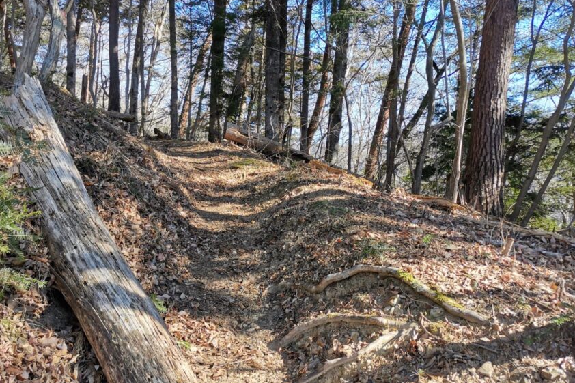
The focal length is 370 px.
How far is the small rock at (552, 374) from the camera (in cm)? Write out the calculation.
Endpoints: (539, 374), (564, 372)
Physical size ≈ 18.7 cm
Size in pixels = √((564 − 539)² + (374 − 372)²) = 25 px
Depth = focal length × physical size / size in pixels = 370 × 18.7 / 25 = 276.8 cm
